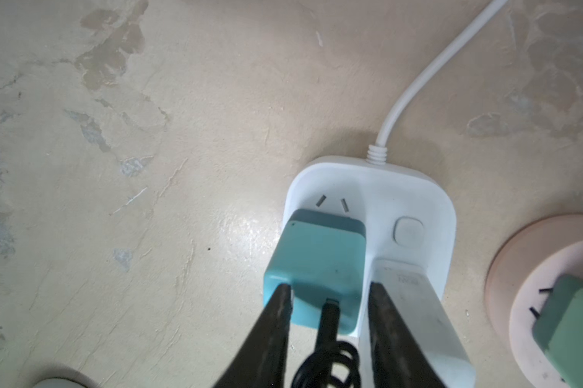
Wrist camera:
The camera is separated from the teal plug at (318,259) by 0.11 meters.
